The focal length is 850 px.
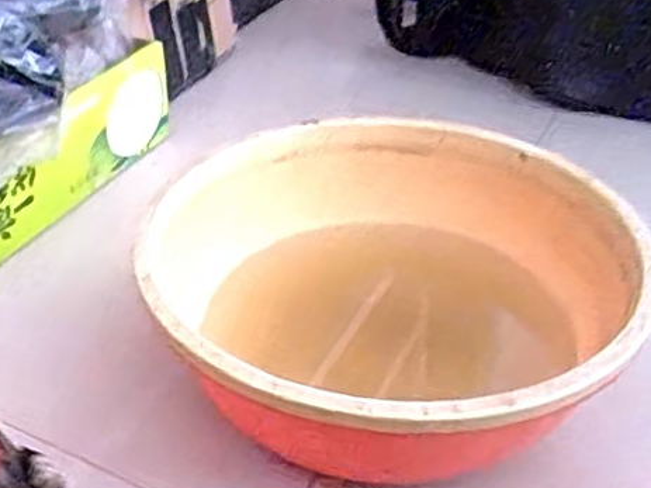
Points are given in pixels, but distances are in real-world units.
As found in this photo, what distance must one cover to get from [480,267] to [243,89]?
598 mm

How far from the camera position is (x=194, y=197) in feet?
2.385

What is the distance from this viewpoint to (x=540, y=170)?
2.406ft

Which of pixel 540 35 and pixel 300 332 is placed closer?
pixel 300 332

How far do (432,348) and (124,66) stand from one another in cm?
44.9

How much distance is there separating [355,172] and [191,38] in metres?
0.504

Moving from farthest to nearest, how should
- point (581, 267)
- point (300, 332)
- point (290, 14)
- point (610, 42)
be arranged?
1. point (290, 14)
2. point (610, 42)
3. point (300, 332)
4. point (581, 267)

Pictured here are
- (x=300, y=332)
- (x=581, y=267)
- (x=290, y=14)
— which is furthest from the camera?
(x=290, y=14)

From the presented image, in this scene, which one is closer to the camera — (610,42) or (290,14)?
(610,42)

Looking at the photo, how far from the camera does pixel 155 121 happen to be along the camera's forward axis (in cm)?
101.6

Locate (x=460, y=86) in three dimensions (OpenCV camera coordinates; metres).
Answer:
(0.190, -0.223, 1.233)

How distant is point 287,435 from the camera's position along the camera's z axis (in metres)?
0.596

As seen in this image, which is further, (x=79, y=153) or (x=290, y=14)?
(x=290, y=14)

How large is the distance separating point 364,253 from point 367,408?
0.331 meters

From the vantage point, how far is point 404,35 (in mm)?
1337

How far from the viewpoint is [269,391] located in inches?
19.54

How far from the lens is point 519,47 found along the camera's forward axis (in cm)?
127.3

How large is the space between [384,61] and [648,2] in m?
0.352

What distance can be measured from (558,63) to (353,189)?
0.580 metres

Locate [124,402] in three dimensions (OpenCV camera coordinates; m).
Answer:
(-0.181, 0.143, 0.758)

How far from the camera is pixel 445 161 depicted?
77.9 cm

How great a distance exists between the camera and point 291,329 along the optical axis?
32.27 inches

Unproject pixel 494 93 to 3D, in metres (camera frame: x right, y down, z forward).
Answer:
(0.235, -0.210, 1.218)
